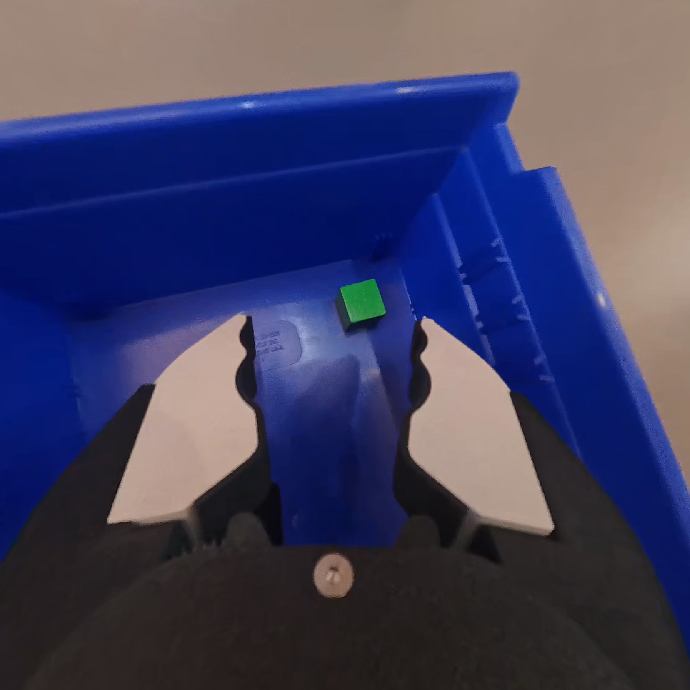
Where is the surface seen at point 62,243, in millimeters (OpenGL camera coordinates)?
(-103, 37, -120)

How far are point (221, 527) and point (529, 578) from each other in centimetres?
5.6

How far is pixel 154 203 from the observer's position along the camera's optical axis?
0.380 ft

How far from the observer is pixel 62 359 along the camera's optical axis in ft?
0.52

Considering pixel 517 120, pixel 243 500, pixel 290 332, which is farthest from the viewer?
pixel 517 120

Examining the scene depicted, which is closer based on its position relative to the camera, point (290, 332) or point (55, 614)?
point (55, 614)

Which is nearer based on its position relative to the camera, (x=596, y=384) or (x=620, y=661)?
(x=620, y=661)

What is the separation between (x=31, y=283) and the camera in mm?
135

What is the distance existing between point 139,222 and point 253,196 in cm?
4.3

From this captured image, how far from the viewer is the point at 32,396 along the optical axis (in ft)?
0.45

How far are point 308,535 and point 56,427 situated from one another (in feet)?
0.42

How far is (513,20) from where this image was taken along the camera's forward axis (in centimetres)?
25.6

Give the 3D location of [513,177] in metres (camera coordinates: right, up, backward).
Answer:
(0.058, 0.058, -0.118)

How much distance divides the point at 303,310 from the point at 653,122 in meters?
0.30

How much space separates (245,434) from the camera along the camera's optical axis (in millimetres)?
75

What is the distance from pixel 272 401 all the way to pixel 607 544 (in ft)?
0.48

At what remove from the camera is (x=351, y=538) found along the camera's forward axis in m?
0.17

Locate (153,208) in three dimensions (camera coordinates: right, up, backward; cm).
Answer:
(-6.9, 4.9, -11.8)

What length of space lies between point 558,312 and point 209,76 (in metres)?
0.24

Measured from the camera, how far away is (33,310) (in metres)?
0.15

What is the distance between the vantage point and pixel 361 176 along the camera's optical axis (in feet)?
0.44

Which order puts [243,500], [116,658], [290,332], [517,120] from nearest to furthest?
[116,658]
[243,500]
[290,332]
[517,120]

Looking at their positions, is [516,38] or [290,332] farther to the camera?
[516,38]
